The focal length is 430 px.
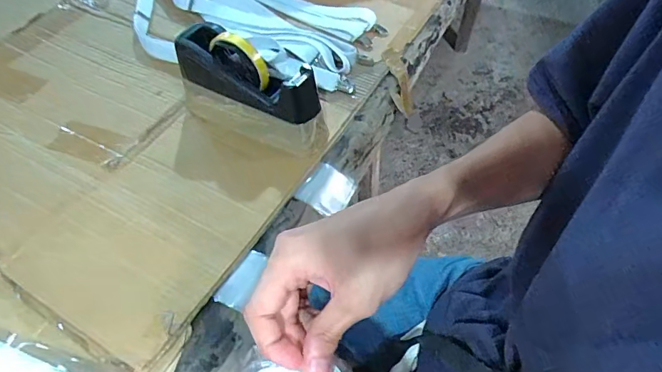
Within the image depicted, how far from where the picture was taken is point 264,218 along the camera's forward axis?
49.8 cm

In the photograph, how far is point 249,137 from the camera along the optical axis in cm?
55.4

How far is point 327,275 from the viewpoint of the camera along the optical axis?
0.793 ft

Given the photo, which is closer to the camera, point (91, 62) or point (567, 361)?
point (567, 361)

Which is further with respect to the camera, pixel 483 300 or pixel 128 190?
pixel 128 190

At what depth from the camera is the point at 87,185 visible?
0.523 m

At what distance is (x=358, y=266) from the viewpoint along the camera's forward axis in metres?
0.243

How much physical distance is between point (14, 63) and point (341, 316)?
70.9 cm

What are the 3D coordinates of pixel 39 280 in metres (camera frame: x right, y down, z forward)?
(-0.300, 0.097, 0.444)

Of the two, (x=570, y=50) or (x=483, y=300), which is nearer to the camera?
(x=570, y=50)

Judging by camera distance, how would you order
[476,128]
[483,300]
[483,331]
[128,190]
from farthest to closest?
[476,128], [128,190], [483,300], [483,331]

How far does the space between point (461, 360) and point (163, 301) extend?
29.9 centimetres

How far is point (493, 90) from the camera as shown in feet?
5.953

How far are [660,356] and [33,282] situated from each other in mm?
516

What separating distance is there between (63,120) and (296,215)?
0.364m

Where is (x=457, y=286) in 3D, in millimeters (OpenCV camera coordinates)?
(146, 116, 498)

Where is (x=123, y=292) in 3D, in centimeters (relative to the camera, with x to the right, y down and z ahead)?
(-21.3, 10.9, 44.1)

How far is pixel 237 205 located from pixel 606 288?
15.08 inches

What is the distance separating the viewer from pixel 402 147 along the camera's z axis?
159.9cm

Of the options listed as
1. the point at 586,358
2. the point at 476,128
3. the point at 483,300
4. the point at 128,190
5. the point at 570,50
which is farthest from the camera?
the point at 476,128

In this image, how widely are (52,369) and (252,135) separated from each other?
32.1 cm

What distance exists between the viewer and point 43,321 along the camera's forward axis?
16.67 inches

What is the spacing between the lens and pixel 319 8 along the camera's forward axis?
72.8 centimetres
